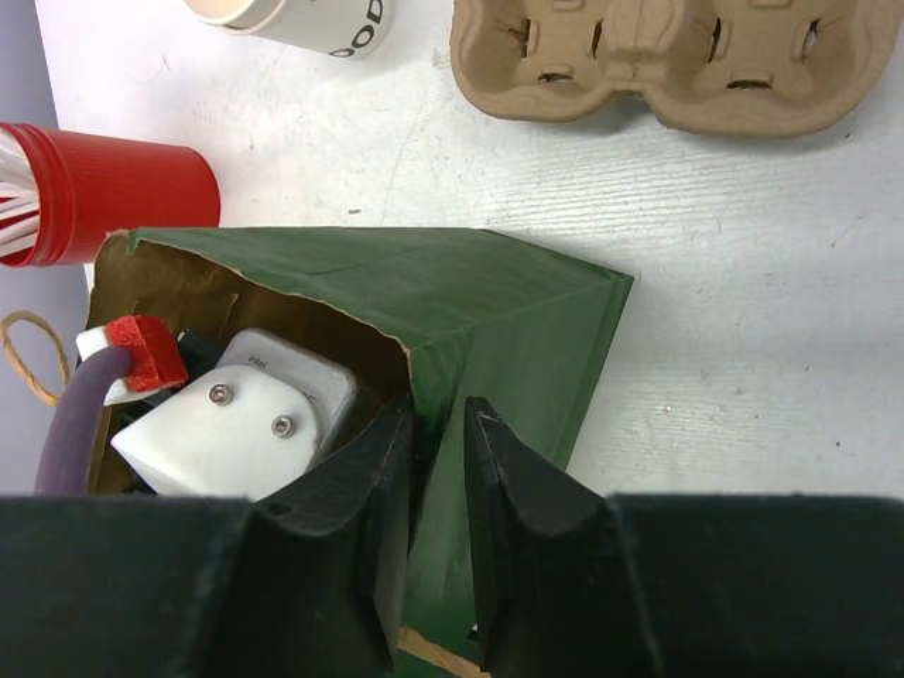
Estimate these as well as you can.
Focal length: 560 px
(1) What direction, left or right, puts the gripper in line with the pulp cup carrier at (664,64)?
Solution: right
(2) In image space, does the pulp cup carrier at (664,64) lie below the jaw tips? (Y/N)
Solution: N
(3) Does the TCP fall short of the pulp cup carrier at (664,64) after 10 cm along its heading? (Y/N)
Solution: Y
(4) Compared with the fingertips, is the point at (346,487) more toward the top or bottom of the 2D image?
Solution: bottom
